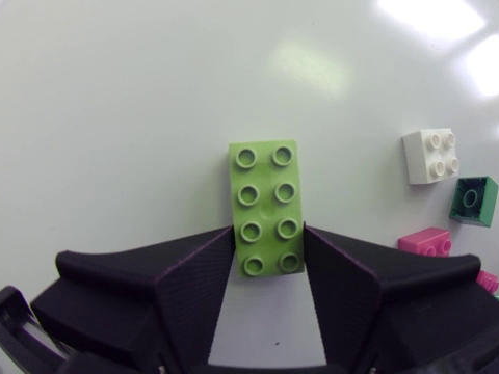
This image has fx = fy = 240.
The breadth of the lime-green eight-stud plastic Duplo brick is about 30 mm.
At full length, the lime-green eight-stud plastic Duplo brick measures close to 61 mm.
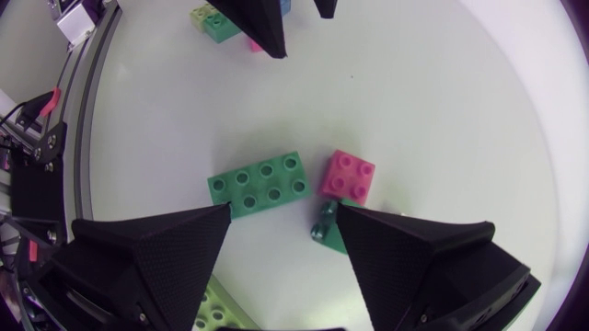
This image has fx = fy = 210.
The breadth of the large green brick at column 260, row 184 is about 30 mm.
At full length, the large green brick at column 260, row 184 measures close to 61 mm.
